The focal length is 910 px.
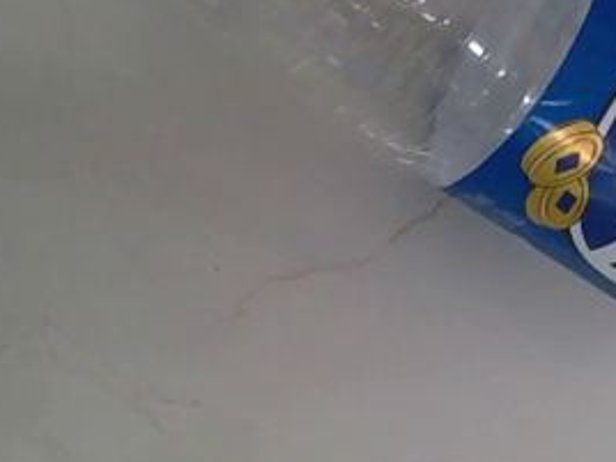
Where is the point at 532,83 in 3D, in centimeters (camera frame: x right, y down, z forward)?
(3.7, -2.4, 14.8)

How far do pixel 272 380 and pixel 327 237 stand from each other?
1.22 inches

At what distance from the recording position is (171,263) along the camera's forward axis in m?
0.17

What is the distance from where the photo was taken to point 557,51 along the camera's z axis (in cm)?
14.8

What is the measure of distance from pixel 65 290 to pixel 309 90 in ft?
0.21

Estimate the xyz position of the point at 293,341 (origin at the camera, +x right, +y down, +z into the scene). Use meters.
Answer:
(-0.003, 0.022, 0.180)

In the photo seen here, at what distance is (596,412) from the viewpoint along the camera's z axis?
203 mm

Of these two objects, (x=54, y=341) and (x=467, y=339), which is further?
(x=467, y=339)

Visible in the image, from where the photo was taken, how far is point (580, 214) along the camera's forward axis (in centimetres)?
15.8

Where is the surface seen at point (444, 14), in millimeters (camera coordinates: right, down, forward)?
(22, -35, 147)

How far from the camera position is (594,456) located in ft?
0.66

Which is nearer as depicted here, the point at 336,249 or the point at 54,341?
the point at 54,341

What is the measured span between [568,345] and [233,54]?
0.324 ft

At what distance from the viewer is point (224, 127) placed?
18.2 cm

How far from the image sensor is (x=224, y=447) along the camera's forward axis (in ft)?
0.57

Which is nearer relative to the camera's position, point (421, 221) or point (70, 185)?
point (70, 185)

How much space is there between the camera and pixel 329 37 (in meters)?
0.15

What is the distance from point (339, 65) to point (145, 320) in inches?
2.35

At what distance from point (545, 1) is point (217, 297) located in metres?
0.08

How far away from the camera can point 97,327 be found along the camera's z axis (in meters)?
0.17

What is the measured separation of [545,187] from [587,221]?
1.1 cm
